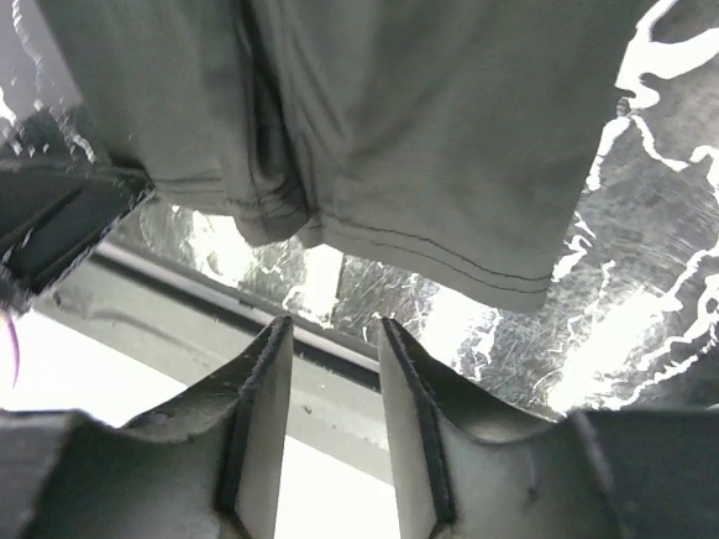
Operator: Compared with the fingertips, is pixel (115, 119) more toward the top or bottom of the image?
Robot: top
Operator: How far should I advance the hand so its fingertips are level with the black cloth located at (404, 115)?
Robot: 7.1 centimetres
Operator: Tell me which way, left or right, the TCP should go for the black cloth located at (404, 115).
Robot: right
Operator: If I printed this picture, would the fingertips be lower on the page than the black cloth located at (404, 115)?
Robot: yes
